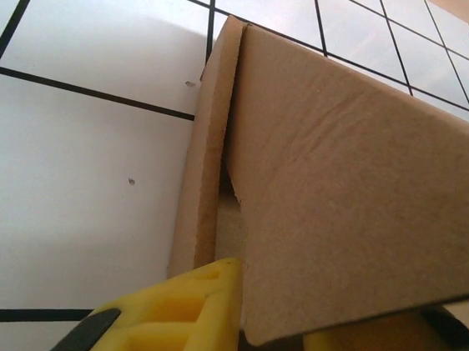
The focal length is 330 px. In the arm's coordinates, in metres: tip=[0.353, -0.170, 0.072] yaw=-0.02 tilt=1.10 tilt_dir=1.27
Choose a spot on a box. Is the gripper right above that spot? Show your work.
Box: pixel (382, 207)
Going straight down, the gripper lands at: (270, 275)
Offset right in the image ≈ -0.006 m (as if seen from straight overhead; perspective puts the point's pixel right of the landing spot)
Offset up in the image ≈ 0.001 m
Image right, in the arm's axes = (cos(yaw), sin(yaw)) = (cos(-0.02), sin(-0.02)) = (1.000, -0.020)
Image up, in the arm's axes = (-sin(yaw), cos(yaw)) = (0.020, 1.000)
Move = offset right · image right + offset up · image up = -0.006 · (1.000, -0.020) + 0.001 · (0.020, 1.000) = (-0.006, 0.001) m
Goal = tip + move = (0.353, -0.170) + (-0.006, 0.001) = (0.347, -0.169) m
Length of the move = √((-0.006)² + 0.001²) = 0.006 m
Lined up (within 0.02 m)? 0.006 < 0.02, so yes
